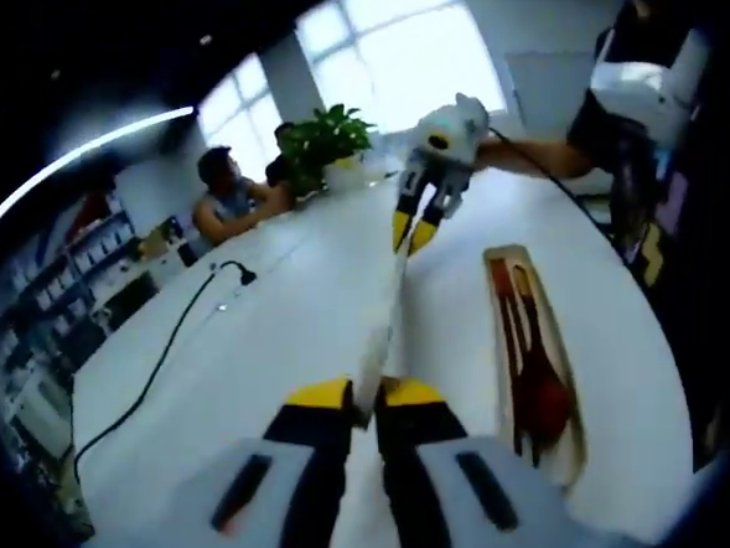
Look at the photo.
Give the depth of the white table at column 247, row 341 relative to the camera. roughly 30.3 centimeters
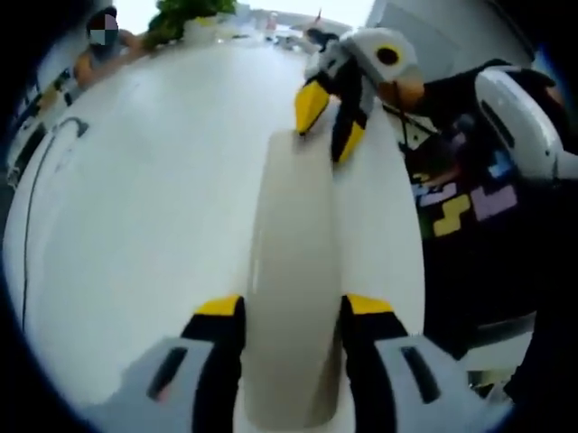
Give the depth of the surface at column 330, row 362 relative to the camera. roughly 7.5 centimeters
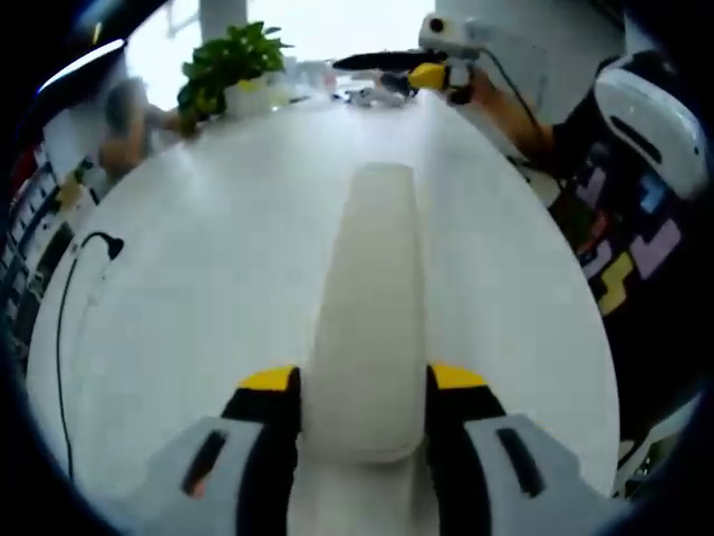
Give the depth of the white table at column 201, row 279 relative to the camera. roughly 16.8 centimeters
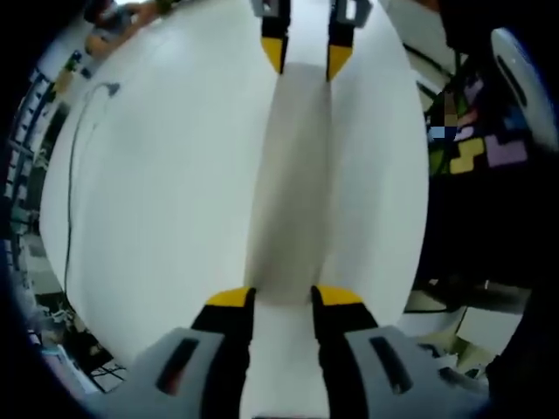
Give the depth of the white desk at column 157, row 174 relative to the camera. roughly 17.1 centimeters
